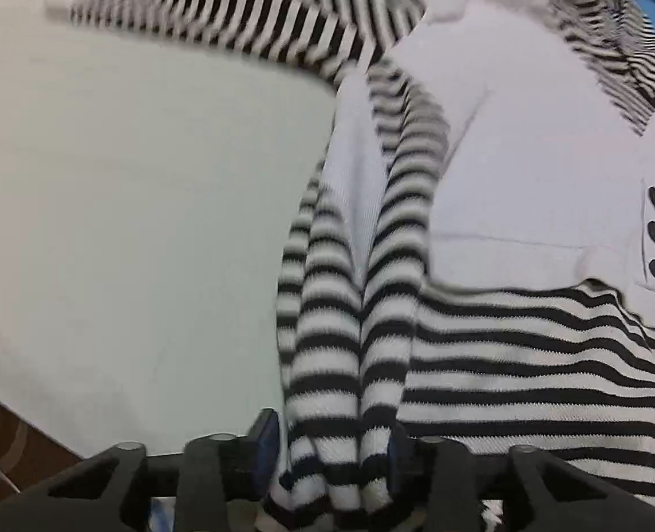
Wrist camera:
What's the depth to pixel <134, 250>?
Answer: 209 millimetres
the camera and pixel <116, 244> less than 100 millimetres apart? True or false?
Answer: false
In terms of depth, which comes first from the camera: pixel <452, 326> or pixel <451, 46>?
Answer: pixel <452, 326>
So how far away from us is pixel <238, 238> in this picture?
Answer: 218 millimetres
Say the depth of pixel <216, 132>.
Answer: 254 millimetres
